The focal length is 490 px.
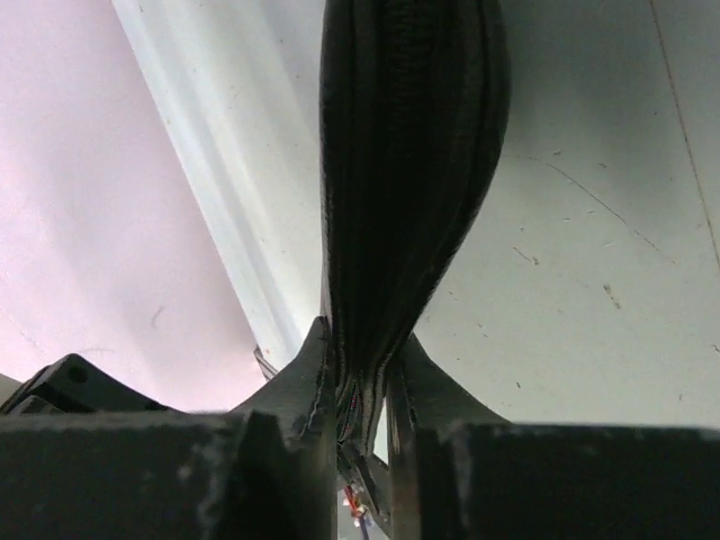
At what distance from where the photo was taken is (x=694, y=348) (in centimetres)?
11.6

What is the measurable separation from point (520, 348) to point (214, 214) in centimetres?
51.4

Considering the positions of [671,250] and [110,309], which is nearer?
[671,250]

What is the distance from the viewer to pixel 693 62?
9.2 cm

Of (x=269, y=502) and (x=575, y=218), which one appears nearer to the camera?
(x=269, y=502)

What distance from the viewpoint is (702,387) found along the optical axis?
0.390 feet

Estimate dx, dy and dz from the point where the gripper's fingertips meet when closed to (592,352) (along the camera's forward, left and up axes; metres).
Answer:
(-0.002, -0.069, -0.008)

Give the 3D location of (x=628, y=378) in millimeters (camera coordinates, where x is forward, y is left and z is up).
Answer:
(138, -78, -32)

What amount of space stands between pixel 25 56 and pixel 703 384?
2.692 ft

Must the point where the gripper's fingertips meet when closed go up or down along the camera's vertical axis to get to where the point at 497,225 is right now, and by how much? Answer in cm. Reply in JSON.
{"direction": "up", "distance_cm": 3.3}

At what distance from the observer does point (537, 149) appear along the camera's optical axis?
13.4 centimetres

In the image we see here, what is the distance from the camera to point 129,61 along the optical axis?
2.323ft

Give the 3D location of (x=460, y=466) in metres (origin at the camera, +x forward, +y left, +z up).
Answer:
(0.042, -0.009, -0.017)

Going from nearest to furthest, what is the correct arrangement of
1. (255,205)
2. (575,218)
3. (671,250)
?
(671,250), (575,218), (255,205)

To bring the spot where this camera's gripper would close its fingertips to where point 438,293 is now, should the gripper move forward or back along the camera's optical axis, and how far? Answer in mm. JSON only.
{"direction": "forward", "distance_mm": 64}

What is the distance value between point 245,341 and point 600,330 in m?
0.722

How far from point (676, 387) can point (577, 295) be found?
0.114 ft

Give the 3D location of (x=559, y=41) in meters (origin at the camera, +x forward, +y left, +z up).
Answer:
(0.115, -0.048, 0.055)

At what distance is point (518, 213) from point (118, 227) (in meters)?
0.693

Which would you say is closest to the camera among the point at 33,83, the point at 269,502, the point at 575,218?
the point at 269,502

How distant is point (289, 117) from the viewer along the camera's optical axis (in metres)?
0.278

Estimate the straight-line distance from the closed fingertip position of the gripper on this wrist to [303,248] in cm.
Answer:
21.3

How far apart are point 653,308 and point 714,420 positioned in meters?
0.032

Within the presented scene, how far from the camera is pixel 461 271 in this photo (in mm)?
191

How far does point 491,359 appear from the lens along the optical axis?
19.8cm

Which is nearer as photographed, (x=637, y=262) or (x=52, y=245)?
(x=637, y=262)

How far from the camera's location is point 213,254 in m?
0.776
